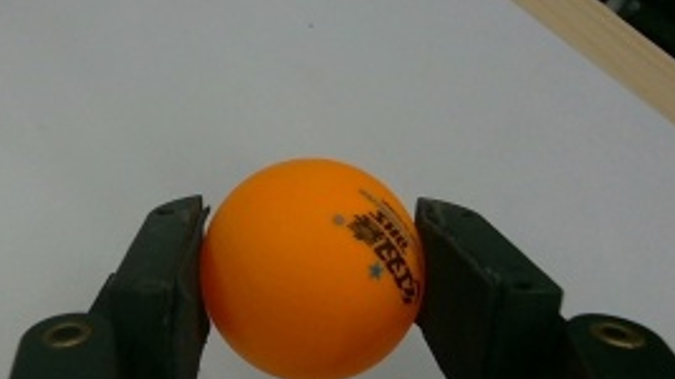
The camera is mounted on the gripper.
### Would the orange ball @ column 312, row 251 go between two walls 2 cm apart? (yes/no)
no

